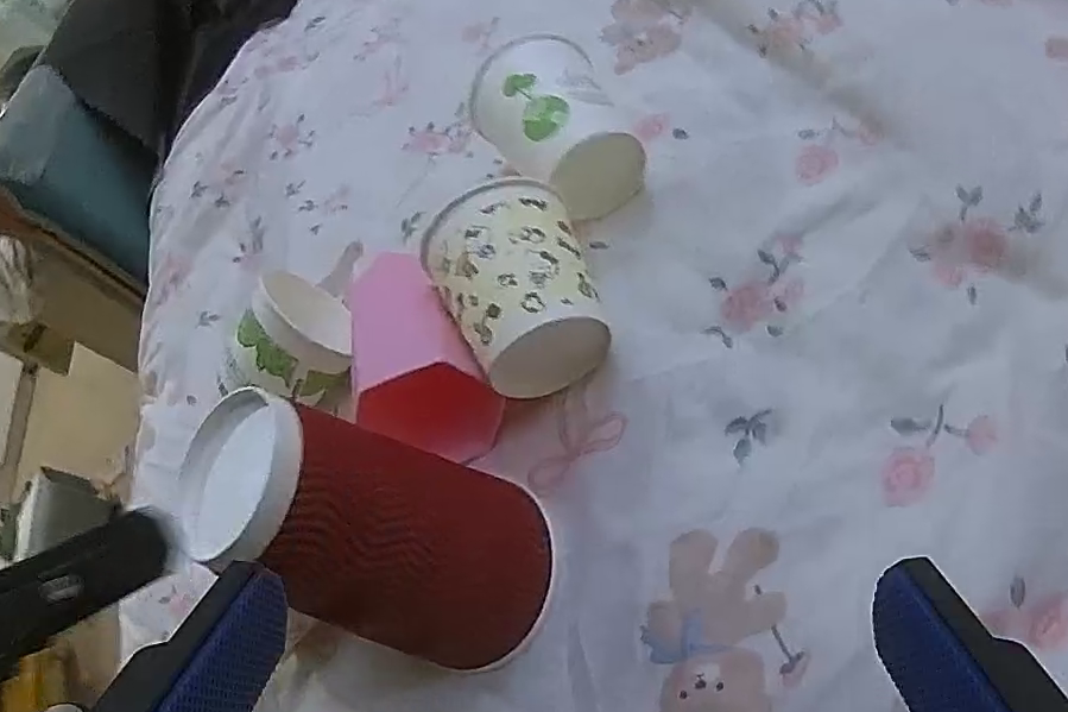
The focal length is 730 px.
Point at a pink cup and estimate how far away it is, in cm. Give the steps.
Location: (427, 392)
Opposite edges: (356, 398), (461, 335)
Size in the image = sqrt((461 - 356)^2 + (398 - 335)^2) = 122 px
Actual size ≈ 5.0 cm
Distance from the camera = focal length * actual size / size in the image = 730 * 5.0 / 122 = 29.9 cm
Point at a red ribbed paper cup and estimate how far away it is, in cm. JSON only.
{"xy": [393, 543], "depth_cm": 22.1}
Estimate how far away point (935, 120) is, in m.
0.266
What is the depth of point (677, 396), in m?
0.285
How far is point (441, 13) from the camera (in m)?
0.538
